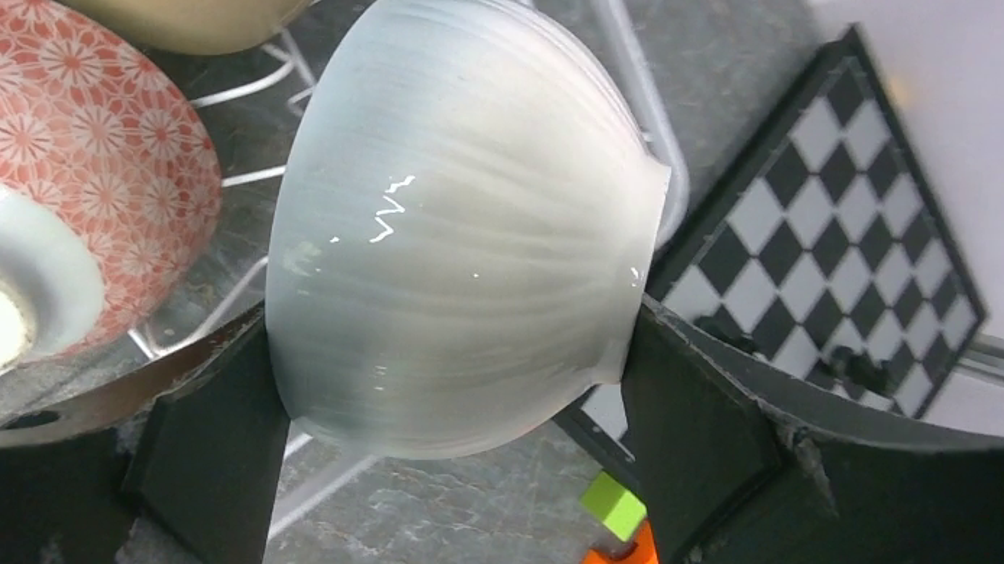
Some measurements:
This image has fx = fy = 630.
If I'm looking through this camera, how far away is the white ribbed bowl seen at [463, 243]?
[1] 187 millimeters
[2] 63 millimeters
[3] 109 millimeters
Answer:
3
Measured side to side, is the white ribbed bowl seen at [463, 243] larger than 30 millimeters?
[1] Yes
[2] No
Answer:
1
